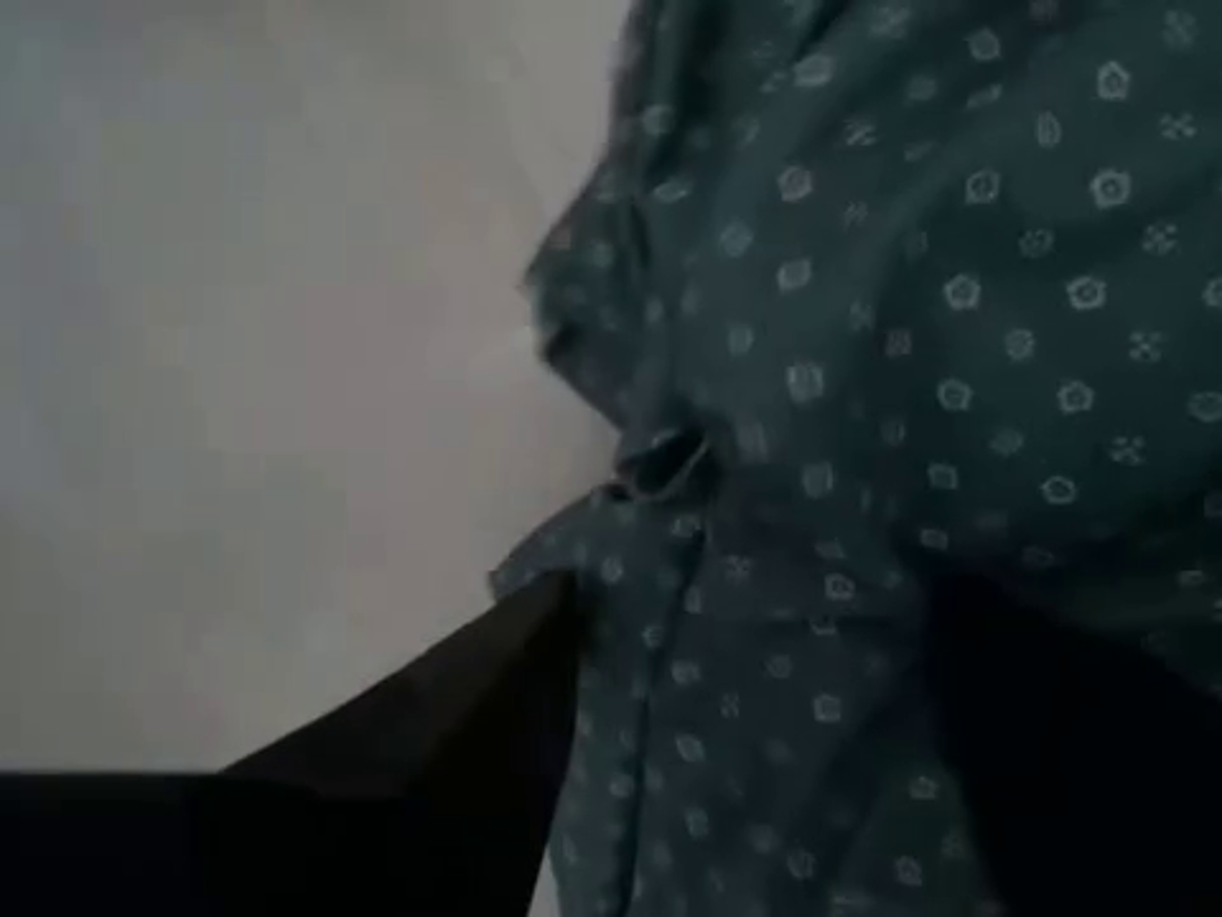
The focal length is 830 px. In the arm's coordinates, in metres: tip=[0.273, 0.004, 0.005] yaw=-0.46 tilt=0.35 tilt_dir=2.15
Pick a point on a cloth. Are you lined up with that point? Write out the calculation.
Cloth: pixel (1009, 268)
Going straight down, the gripper lands at: (755, 602)
Offset right in the image ~ 0.029 m
Offset up in the image ~ 0.043 m
Image right, in the arm's axes = (cos(yaw), sin(yaw)) = (cos(-0.46), sin(-0.46)) = (0.896, -0.444)
Image up, in the arm's axes = (-sin(yaw), cos(yaw)) = (0.444, 0.896)
Move = offset right * image right + offset up * image up = 0.029 * (0.896, -0.444) + 0.043 * (0.444, 0.896) = (0.045, 0.026) m
Goal = tip + move = (0.273, 0.004) + (0.045, 0.026) = (0.318, 0.030) m
Length of the move = sqrt(0.045**2 + 0.026**2) = 0.052 m
Lined up (within 0.02 m)? 0.052 >= 0.02, so no
